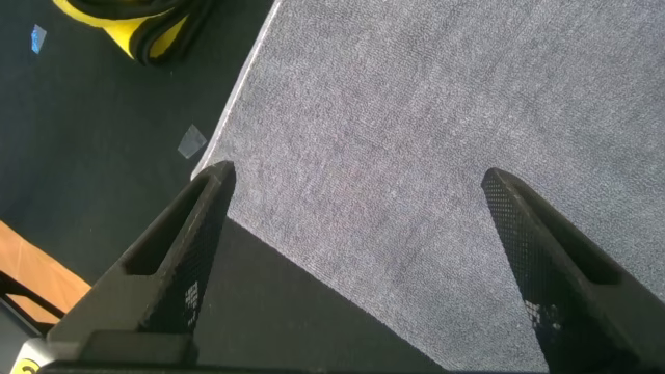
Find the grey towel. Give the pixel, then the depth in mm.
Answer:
(436, 135), 213 mm

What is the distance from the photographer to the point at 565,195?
0.642ft

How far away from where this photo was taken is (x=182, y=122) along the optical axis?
0.29 meters

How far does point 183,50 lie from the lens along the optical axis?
271mm

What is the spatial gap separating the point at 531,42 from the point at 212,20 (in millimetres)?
222

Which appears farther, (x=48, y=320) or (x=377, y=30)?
(x=48, y=320)

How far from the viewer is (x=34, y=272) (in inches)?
16.04

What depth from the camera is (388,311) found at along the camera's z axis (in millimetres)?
249

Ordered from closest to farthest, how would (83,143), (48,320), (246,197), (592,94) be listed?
(592,94), (246,197), (83,143), (48,320)

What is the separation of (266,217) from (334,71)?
0.401 ft

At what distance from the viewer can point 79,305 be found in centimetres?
6.9

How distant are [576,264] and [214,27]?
0.902ft

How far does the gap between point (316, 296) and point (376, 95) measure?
0.16 metres

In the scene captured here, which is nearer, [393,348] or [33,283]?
[393,348]

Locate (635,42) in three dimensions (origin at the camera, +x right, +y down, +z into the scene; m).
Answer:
(0.159, -0.077, 0.174)

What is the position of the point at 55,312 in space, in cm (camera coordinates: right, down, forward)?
(-33.8, 15.0, 41.1)

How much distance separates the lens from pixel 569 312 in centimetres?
7.8

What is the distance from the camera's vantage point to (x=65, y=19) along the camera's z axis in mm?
312
